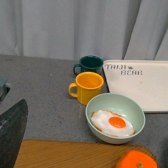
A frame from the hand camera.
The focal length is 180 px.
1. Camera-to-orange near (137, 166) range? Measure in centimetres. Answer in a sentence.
From where the picture was taken, the orange near (137, 166) is about 28.2 centimetres away.
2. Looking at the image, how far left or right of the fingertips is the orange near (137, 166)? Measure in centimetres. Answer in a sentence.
Compared with the fingertips, the orange near (137, 166) sits off to the side by 7.8 centimetres right.
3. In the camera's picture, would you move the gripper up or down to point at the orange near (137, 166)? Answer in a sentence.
Per the wrist feed, pointing the jaws at the orange near (137, 166) needs a move down.
